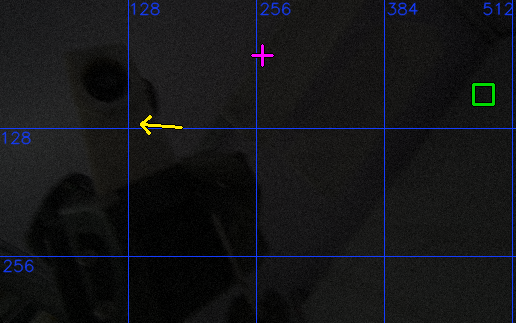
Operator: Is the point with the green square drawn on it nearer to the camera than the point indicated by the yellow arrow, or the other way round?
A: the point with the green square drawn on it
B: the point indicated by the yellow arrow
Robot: B: the point indicated by the yellow arrow
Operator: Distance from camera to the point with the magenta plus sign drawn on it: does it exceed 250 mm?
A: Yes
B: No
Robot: A: Yes
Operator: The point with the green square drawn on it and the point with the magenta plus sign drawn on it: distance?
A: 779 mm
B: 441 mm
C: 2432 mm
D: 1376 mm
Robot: B: 441 mm
